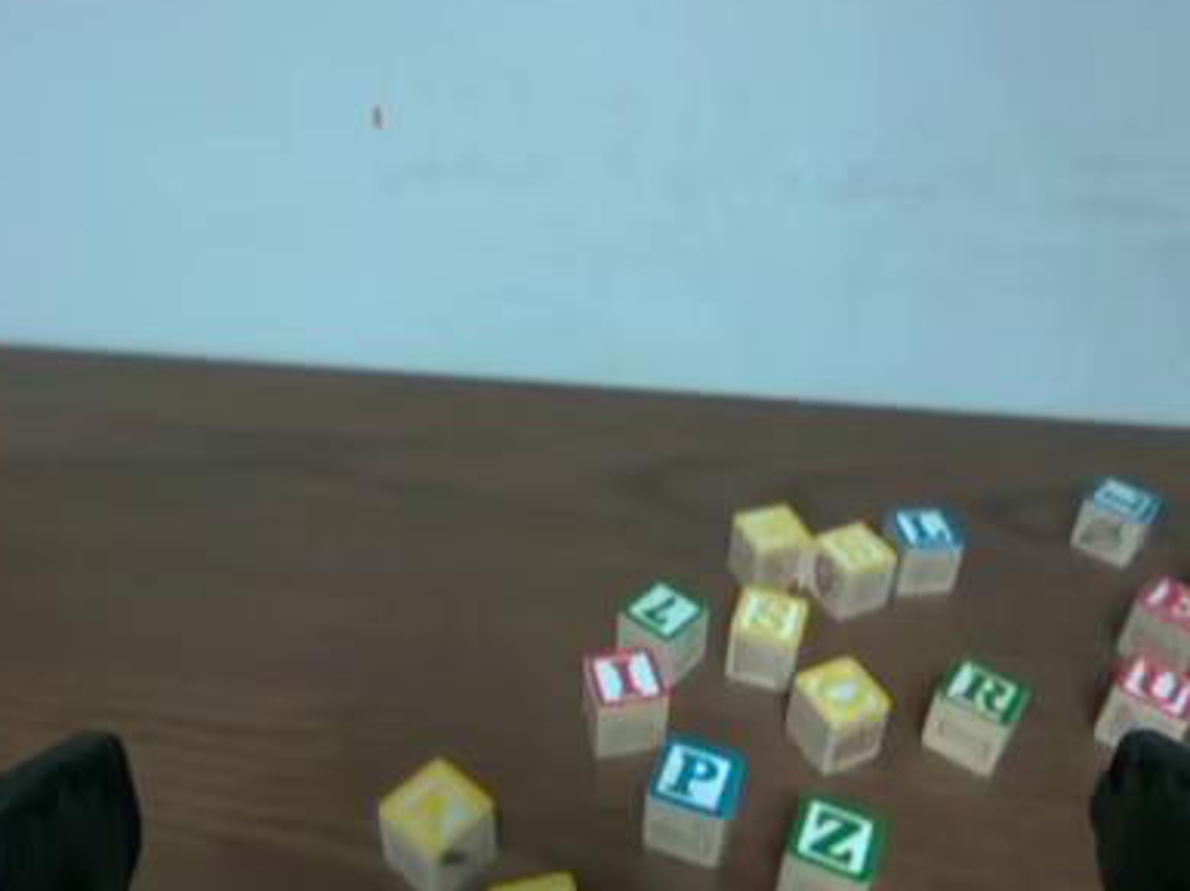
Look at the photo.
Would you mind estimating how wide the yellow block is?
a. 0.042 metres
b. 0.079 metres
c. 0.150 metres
a
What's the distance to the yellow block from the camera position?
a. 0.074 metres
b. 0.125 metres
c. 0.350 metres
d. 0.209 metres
c
